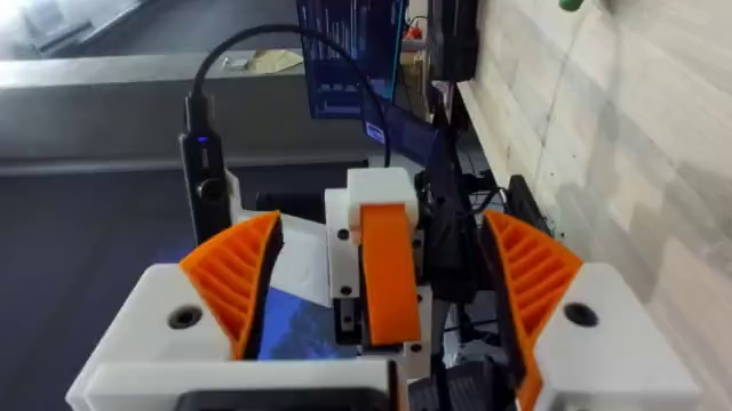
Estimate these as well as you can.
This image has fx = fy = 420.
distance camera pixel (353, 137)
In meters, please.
3.19
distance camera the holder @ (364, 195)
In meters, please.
0.20
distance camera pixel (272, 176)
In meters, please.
3.20
